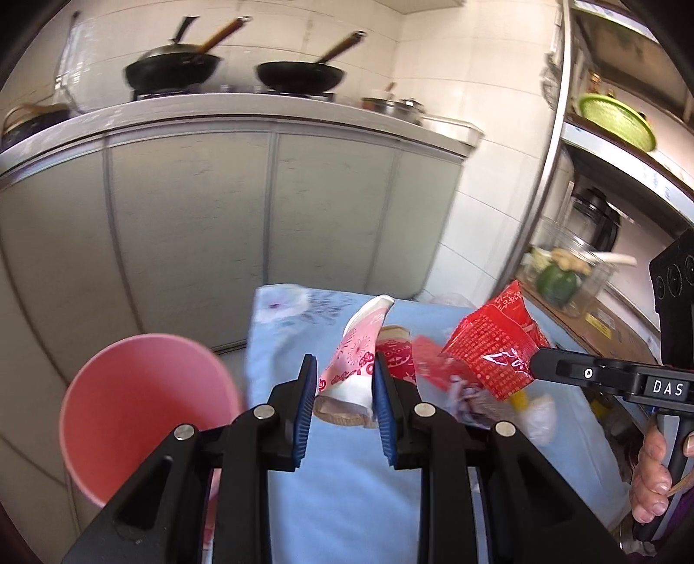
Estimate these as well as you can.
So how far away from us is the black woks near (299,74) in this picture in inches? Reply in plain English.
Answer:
Its depth is about 23 inches.
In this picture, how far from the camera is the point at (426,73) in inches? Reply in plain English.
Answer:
Close to 34 inches.
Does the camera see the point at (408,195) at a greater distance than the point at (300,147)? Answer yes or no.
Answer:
yes
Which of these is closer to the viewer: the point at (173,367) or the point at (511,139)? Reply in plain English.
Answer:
The closer one is the point at (173,367).
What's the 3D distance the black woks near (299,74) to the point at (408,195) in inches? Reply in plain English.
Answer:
Around 21 inches.
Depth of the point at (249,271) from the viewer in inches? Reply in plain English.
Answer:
The depth is 27 inches.
